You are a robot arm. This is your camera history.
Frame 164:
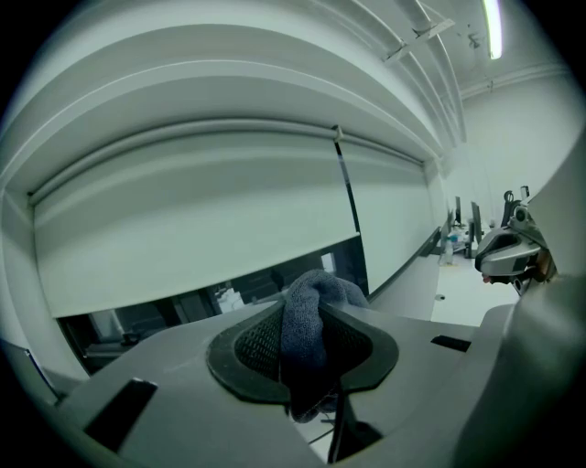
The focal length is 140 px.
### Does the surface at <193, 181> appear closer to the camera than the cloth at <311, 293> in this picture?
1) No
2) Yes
1)

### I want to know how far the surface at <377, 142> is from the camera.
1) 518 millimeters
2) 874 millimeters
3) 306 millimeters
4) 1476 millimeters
2)

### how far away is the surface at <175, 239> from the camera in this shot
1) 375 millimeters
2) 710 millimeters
1)

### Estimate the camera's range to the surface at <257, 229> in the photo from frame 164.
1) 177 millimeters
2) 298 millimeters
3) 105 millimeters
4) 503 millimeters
4)

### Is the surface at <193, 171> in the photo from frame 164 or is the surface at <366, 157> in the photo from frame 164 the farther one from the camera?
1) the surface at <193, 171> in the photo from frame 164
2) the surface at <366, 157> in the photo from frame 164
2)

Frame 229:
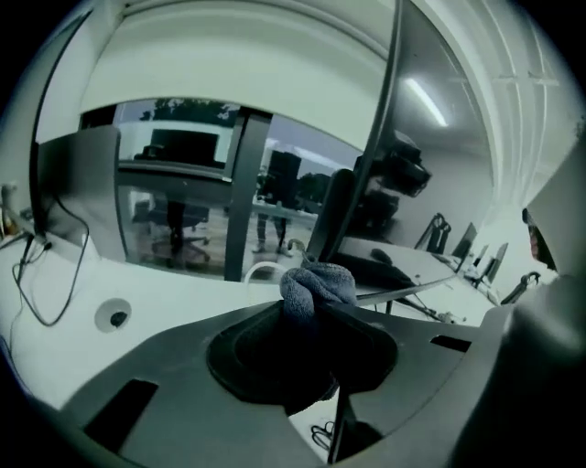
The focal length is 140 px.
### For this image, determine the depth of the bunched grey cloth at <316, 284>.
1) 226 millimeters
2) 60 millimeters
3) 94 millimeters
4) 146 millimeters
3)

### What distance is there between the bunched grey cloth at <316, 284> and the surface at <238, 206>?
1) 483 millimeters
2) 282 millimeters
1)

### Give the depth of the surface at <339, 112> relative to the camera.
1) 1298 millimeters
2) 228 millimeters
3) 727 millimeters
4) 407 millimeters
4)

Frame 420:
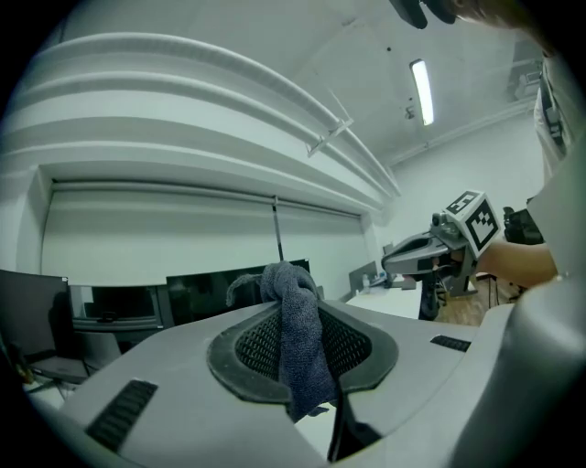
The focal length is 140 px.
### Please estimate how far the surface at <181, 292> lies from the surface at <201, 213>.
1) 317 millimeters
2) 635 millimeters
2)

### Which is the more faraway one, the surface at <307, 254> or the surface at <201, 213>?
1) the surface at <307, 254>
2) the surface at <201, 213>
1)

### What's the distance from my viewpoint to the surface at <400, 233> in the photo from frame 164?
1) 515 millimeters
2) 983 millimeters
2)

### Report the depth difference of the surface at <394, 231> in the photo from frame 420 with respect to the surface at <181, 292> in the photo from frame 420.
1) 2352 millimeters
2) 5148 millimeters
1)

